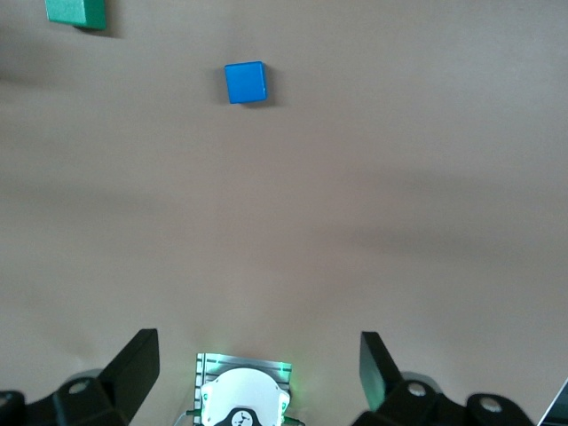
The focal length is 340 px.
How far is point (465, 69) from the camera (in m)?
0.49
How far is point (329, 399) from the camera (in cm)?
74.4
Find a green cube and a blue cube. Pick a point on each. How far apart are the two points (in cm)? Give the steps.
Green cube: at (85, 13), depth ≈ 42.7 cm
Blue cube: at (245, 77), depth ≈ 45.3 cm
Difference across the image ≈ 21.0 cm
Depth difference = 45.3 − 42.7 = 2.6 cm
Distance = √(difference across the image² + depth difference²) = √(21.0² + 2.6²) = 21.2 cm
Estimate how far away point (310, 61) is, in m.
0.49
